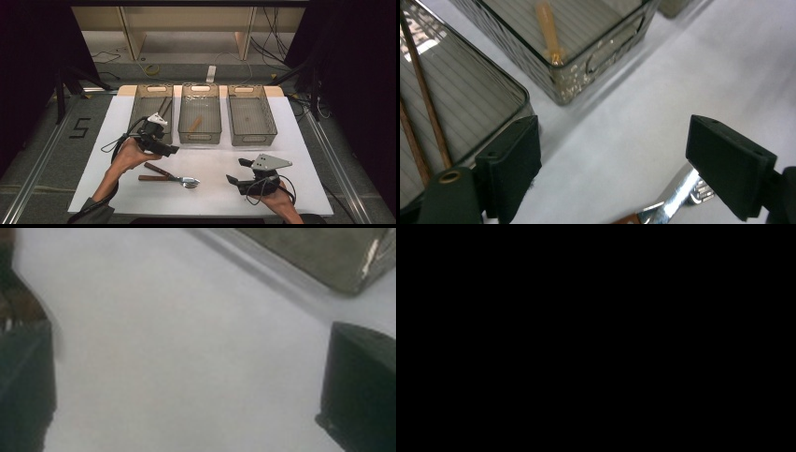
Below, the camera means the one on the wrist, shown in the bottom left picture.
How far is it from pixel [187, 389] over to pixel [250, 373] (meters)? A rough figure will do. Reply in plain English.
Taking depth into account, pixel [187, 389] and pixel [250, 373] are 0.03 m apart.
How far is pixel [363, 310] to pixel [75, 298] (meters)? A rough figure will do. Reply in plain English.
distance from pixel [363, 310] to pixel [75, 298] is roughly 0.16 m
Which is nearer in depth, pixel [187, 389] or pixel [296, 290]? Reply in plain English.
Checking pixel [187, 389] against pixel [296, 290], the one with less depth is pixel [187, 389].
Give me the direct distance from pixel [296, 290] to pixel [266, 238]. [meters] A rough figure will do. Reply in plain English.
In the real scene, pixel [296, 290] and pixel [266, 238] are separated by 0.04 m, point to point.
